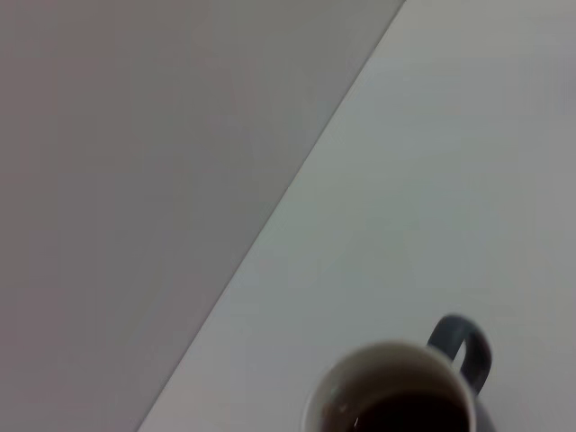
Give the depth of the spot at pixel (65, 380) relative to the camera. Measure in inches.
13.4 in.
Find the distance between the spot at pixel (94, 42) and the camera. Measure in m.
0.315 m.
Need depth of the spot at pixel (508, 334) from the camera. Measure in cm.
33.6 cm.
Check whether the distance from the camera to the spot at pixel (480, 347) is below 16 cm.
No.
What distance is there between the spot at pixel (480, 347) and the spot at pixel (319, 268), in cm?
15.7 cm.
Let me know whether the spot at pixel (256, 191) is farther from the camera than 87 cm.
No.
